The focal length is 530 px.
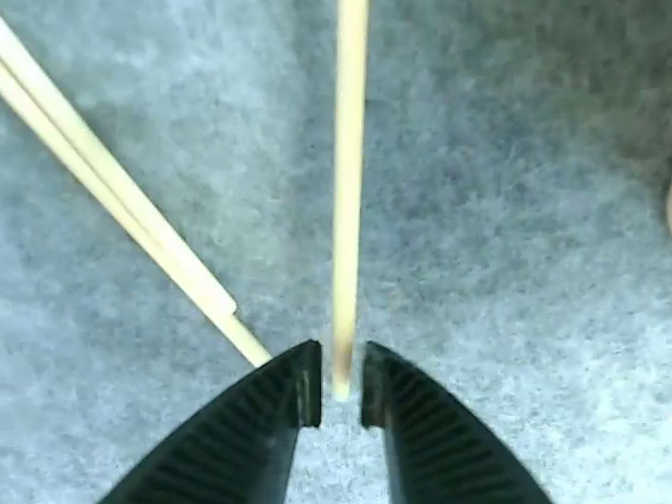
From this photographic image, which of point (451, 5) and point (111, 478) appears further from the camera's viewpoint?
point (111, 478)

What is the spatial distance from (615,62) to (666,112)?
1.9cm

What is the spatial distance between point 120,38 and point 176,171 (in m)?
0.033

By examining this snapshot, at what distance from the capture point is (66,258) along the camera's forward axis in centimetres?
15.0

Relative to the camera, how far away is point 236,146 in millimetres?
137

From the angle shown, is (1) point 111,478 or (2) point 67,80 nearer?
(2) point 67,80

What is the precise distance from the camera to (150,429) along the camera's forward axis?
0.173 meters

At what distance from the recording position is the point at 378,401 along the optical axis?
4.39 inches

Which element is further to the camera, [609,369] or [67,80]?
[609,369]

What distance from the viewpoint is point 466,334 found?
156 mm

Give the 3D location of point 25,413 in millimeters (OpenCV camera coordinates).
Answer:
(-97, 50, 171)

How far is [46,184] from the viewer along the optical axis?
14.2 centimetres

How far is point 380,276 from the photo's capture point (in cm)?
14.9

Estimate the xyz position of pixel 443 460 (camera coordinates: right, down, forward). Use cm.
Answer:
(1.8, 3.5, 8.9)

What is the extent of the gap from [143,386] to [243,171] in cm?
7.6

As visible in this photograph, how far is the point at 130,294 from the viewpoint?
0.154 meters

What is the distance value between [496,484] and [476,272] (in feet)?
0.240

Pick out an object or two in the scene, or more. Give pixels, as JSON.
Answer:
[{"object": "single chopstick", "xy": [350, 153]}]
